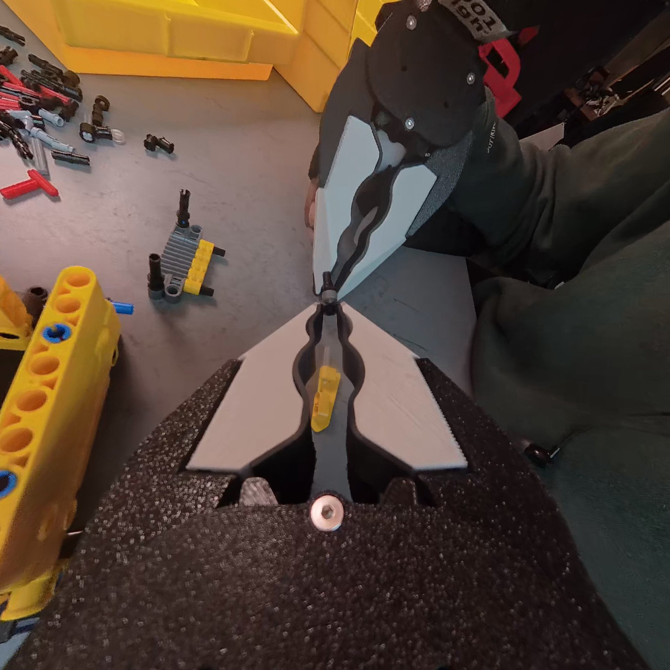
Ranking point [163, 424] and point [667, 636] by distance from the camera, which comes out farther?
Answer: point [667, 636]
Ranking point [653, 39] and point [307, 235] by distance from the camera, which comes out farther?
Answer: point [653, 39]
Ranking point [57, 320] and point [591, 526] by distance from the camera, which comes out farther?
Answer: point [591, 526]
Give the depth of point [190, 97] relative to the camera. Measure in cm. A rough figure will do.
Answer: around 24 cm
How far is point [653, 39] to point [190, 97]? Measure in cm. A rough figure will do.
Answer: around 643 cm
